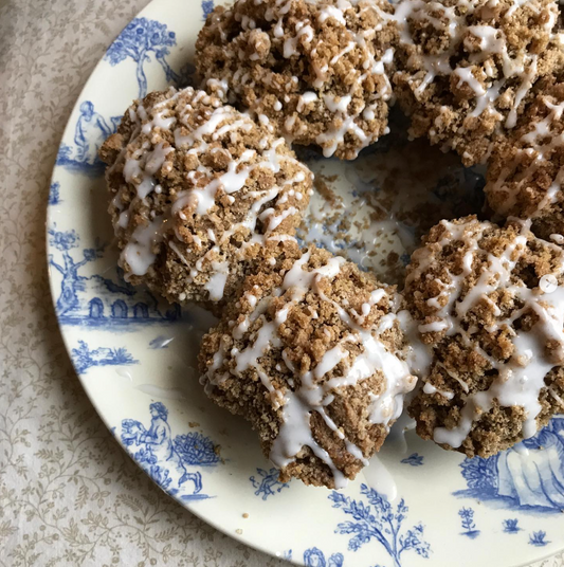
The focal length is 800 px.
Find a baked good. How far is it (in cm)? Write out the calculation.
Location: (311, 363)
Edge pixels: (288, 242), (337, 486)
Apparent span = √((337 − 288)² + (486 − 242)²) = 249 px
Actual span ≈ 9.3 cm
Distance = focal length × actual span ÷ apparent span = 800 × 9.3 ÷ 249 = 29.9 cm
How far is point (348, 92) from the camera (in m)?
0.326
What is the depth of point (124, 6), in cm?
39.0
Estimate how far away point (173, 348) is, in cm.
35.0
